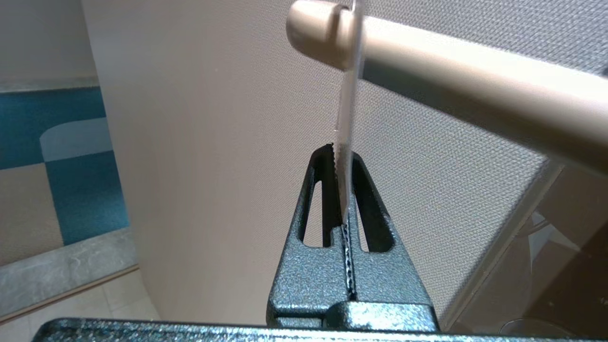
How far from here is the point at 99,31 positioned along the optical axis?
0.614 metres

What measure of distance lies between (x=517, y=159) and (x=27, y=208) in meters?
1.785

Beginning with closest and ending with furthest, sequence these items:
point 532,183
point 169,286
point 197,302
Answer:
point 532,183 → point 197,302 → point 169,286

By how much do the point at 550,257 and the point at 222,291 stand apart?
1.442 feet

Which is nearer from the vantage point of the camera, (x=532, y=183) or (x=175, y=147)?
(x=532, y=183)

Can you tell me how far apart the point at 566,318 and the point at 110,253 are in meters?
1.386

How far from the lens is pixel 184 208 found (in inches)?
19.63

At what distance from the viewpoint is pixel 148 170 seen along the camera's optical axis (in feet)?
1.979

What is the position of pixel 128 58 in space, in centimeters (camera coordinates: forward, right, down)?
(51.4, -29.8, -18.9)

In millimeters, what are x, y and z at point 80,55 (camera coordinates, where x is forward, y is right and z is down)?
(2531, -1866, -958)

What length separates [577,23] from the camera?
108mm

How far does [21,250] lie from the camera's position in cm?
115.2

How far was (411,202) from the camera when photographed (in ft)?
0.588

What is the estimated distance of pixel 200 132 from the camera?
372mm

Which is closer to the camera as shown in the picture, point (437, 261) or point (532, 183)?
point (532, 183)

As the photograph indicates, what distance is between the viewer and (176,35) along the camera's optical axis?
0.350m

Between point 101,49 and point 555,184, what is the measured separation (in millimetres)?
787

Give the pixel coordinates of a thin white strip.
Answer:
[346,118]
